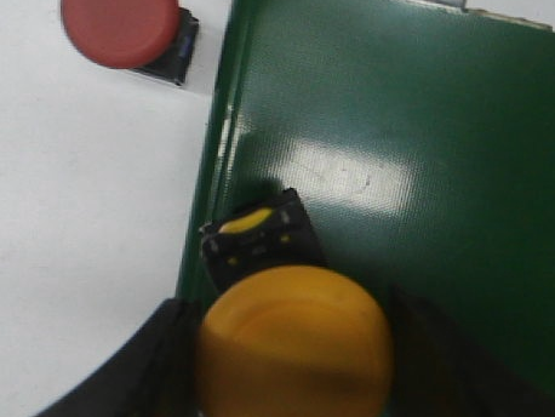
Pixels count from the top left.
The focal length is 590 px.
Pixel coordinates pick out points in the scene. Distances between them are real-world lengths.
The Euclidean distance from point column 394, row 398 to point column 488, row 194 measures 0.11m.
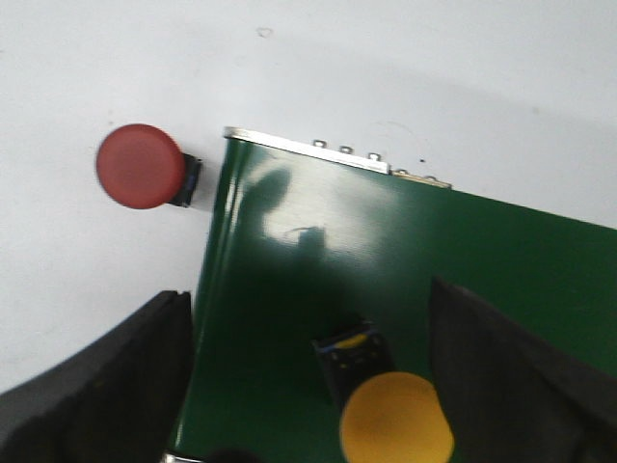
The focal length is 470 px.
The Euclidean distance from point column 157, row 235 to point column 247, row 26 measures 0.14m.
